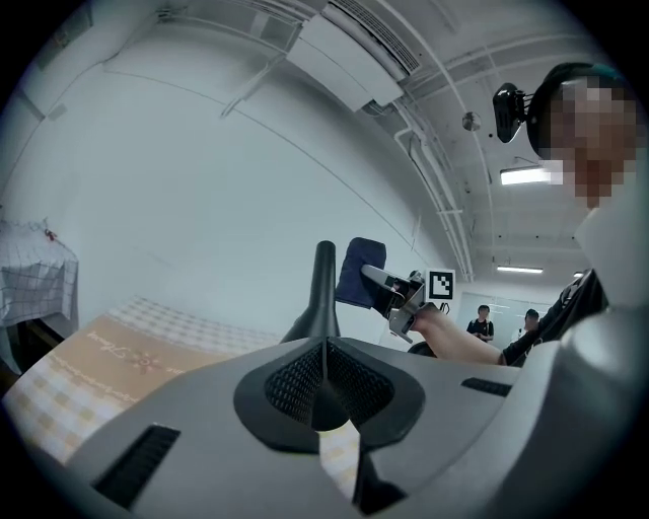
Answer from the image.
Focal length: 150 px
Give me the depth of the cloth at 357,275.
[A] 1.584 m [B] 0.927 m [C] 0.543 m [D] 0.318 m
[D]
How far off is the spot at 294,158 from whoever took this picture?
[A] 0.695 m [B] 1.088 m
[B]
Looking at this photo, what's the depth of the spot at 280,280?
[A] 3.144 m [B] 1.847 m [C] 5.352 m [D] 1.085 m
[D]
